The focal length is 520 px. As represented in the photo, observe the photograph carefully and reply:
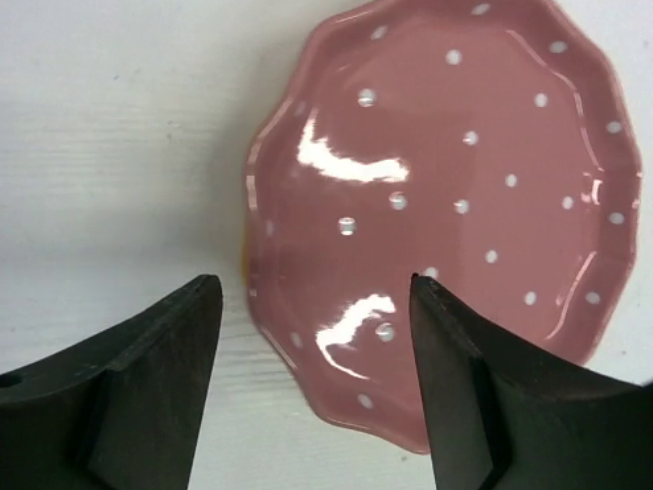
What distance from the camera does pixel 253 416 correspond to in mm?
235

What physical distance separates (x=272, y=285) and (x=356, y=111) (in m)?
0.072

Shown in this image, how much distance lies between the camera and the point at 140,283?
212 millimetres

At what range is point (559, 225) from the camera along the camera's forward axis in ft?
0.793

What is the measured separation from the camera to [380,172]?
0.202 metres

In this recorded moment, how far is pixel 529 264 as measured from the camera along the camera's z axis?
0.239 meters

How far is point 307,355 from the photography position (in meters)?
0.204

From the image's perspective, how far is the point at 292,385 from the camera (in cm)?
23.9

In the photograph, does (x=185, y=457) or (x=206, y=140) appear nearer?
(x=185, y=457)

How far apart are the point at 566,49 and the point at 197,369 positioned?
204 mm

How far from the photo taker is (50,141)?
194mm

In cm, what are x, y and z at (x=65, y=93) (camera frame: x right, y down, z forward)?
(-9.8, -5.7, 19.3)

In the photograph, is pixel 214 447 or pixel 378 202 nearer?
pixel 378 202

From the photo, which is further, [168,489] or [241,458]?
[241,458]

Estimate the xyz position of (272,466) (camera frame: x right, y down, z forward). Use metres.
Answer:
(-0.025, 0.103, 0.242)

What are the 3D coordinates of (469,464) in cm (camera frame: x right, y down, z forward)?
(2.5, 3.8, 8.9)

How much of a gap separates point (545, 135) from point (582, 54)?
3.9 cm

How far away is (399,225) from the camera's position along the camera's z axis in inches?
8.24

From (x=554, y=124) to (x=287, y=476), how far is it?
8.04 inches

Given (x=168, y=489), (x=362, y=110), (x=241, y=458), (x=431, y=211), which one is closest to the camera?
(x=168, y=489)

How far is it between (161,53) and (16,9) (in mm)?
51

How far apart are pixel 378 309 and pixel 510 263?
0.069 m

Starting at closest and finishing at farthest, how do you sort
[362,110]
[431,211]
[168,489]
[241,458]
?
[168,489]
[362,110]
[431,211]
[241,458]
